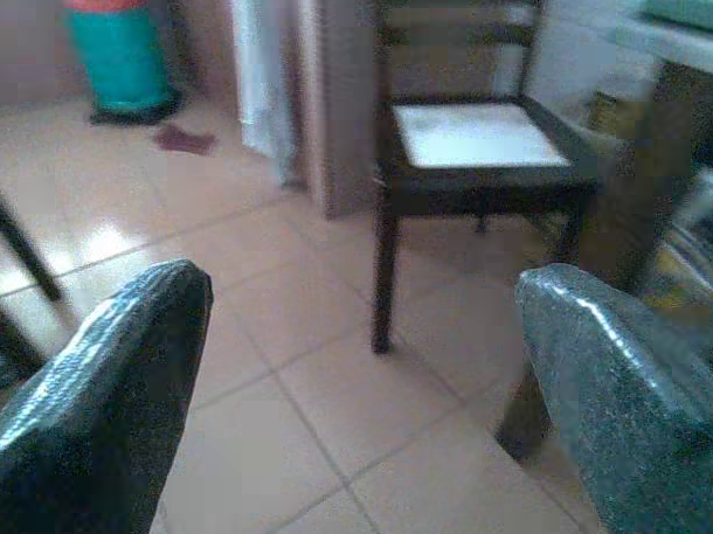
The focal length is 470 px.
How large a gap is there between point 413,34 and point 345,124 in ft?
0.968

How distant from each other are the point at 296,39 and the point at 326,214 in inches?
17.64

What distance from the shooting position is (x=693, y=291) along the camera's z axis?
0.694 meters

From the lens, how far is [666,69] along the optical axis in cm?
39.6

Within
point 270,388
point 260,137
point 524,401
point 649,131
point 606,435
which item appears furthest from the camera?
point 260,137

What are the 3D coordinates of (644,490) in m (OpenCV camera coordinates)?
(0.039, 0.030, 0.064)

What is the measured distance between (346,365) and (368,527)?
0.307 metres

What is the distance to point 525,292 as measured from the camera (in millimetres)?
99

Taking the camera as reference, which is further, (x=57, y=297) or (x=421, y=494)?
(x=57, y=297)

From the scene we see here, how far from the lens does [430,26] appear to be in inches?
36.67

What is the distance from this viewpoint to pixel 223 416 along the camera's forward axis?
0.893 m

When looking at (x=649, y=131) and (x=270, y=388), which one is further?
(x=270, y=388)

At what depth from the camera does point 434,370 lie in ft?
3.162

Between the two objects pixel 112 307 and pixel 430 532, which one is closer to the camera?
pixel 112 307

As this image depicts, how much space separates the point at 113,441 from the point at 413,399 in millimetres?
898

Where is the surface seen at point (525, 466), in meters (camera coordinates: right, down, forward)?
(0.294, 0.347, 0.828)

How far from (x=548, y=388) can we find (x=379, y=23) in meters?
0.963

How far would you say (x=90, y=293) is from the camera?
3.679ft

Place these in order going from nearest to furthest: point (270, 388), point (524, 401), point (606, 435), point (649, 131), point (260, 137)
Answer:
point (606, 435) < point (649, 131) < point (524, 401) < point (270, 388) < point (260, 137)

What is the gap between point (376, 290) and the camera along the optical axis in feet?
2.888

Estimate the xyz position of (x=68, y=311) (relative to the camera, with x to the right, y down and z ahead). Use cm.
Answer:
(-65.9, 10.1, 108.1)

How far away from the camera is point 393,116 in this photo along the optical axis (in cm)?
91.2

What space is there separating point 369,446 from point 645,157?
64.2 cm
